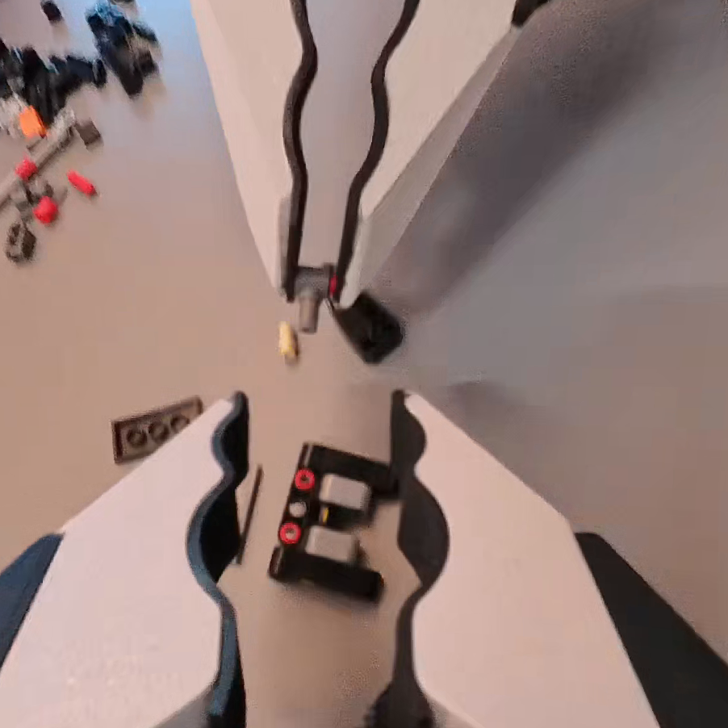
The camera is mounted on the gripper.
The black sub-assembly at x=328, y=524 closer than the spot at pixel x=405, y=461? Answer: no
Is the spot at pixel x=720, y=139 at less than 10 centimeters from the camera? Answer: no
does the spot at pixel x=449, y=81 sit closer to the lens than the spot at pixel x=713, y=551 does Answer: yes
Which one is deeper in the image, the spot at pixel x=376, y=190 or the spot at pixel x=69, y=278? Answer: spot at pixel x=69, y=278
